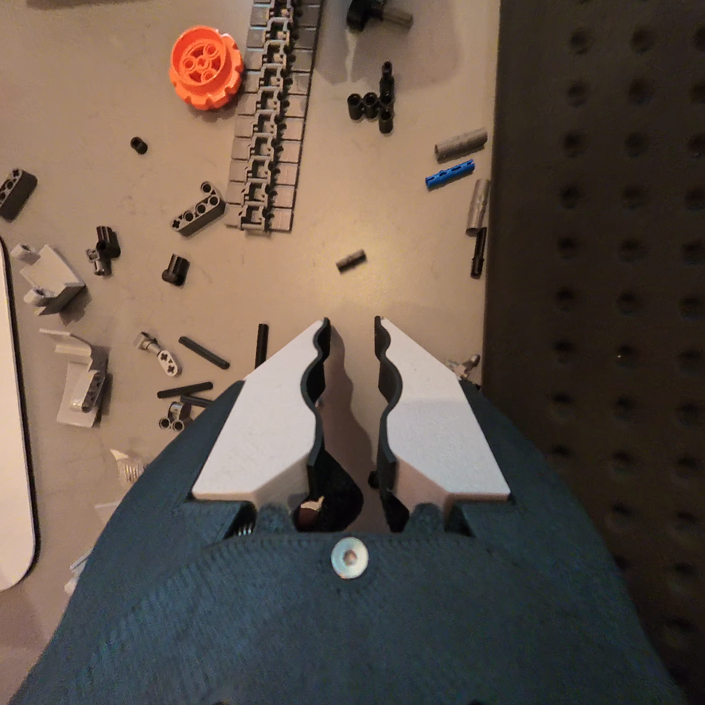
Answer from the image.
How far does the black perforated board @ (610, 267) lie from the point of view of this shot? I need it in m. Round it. about 0.12 m
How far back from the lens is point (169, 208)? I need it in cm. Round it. about 17 cm
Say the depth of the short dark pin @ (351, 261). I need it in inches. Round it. about 6 in
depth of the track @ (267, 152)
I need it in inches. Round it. about 6 in
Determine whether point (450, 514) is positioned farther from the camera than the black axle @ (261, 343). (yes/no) no
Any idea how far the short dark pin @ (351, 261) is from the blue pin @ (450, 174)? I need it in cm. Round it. about 6 cm
